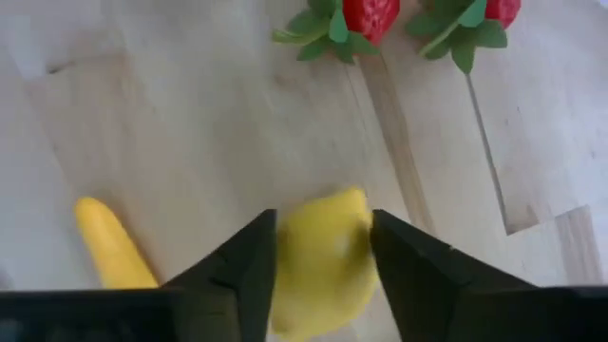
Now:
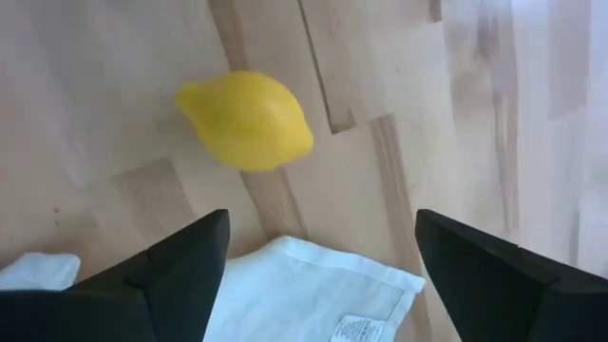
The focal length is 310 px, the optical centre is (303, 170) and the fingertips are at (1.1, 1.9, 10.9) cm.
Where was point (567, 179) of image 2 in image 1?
out of view
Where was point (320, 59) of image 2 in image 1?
[494, 152]
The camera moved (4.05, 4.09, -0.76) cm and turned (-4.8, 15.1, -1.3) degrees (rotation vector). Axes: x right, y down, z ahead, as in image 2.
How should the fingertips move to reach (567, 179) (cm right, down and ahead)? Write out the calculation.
Same point in image 1: out of view, so can't triangulate
Depth ~ 26.2 cm
Right of the camera ~ 22.7 cm
Down from the camera ~ 0.7 cm
Offset = (right, down, depth) - fingertips = (22.7, 0.7, 26.2) - (1.1, 1.9, 10.9) = (21.6, -1.2, 15.3) cm
Would closing now pinch that exact spot? no
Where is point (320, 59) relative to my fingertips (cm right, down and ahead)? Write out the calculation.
Same point in image 1: (494, 152)
Lens distortion: small
Without the rotation = (494, 152) rotated by (4.8, -15.1, 1.3) degrees = (397, 132)
Parallax in x = 397 - 320 = 77 px
Pixels from centre = 397 - 303 = 94 px
Depth = (focal length * move right - pixels from centre * move ahead) / parallax = (310 * 4.05 - 94 * (-0.76)) / 77 = (1255.5 - (-71.44)) / 77 = 1326.94 / 77 = 17.2 cm
Right of the camera = (x - centre x) * depth / focal length = (320 - 303) * 17.2 / 310 = 0.9 cm
Down from the camera = (y - centre y) * depth / focal length = (59 - 170) * 17.2 / 310 = -6.2 cm
Offset = (right, down, depth) - fingertips = (0.9, -6.2, 17.2) - (1.1, 1.9, 10.9) = (-0.2, -8.1, 6.3) cm
Would closing now pinch that exact spot? no
